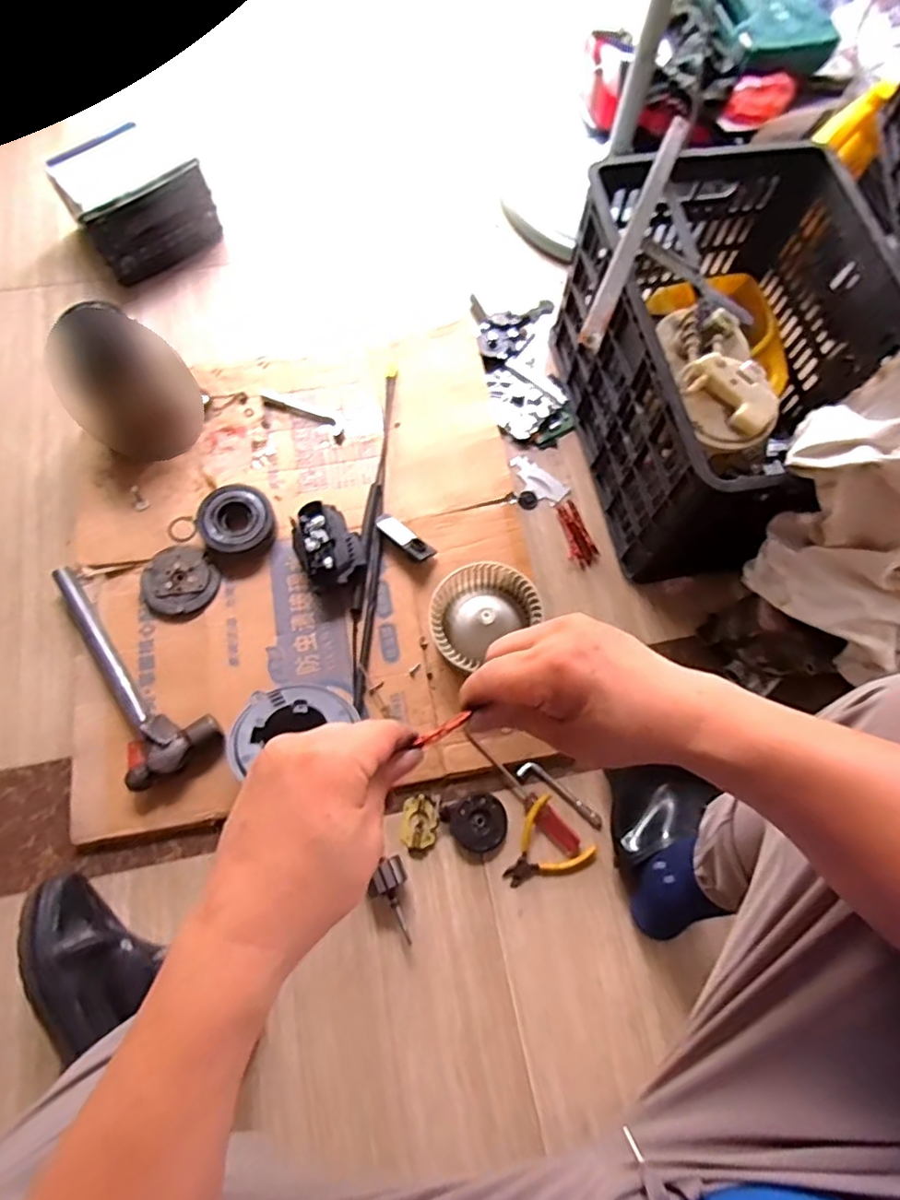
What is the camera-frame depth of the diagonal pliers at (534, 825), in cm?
75.3
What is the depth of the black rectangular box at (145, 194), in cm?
104.9
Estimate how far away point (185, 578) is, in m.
0.832
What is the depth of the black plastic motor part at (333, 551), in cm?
83.3
